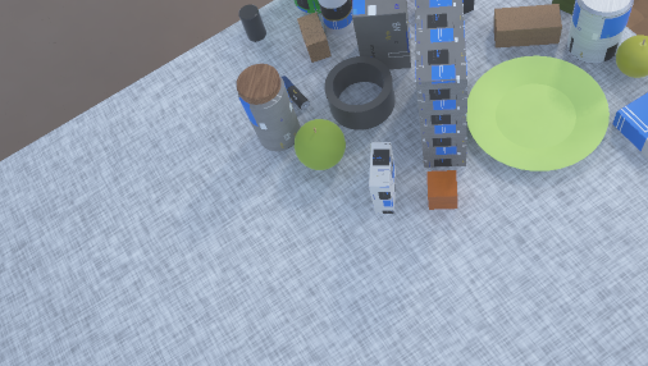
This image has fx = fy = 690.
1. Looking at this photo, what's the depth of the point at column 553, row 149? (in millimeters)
953 mm
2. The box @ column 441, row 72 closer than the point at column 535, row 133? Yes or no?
yes
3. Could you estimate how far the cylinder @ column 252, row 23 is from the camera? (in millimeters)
1106 mm
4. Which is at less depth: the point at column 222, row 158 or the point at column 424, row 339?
the point at column 424, row 339
